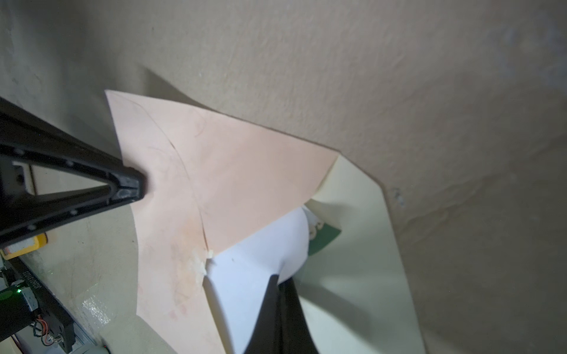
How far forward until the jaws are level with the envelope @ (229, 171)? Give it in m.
Roughly 0.02 meters ahead of the tips.
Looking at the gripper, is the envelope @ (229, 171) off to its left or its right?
Left.
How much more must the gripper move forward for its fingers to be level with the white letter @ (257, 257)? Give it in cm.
1 centimeter more.
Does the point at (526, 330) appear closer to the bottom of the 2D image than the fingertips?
Yes.
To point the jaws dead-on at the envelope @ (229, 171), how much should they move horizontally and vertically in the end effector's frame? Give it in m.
Shift 0.02 meters to the left and 0.05 meters up.
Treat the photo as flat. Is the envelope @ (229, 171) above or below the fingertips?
The envelope @ (229, 171) appears above the fingertips in the photo.
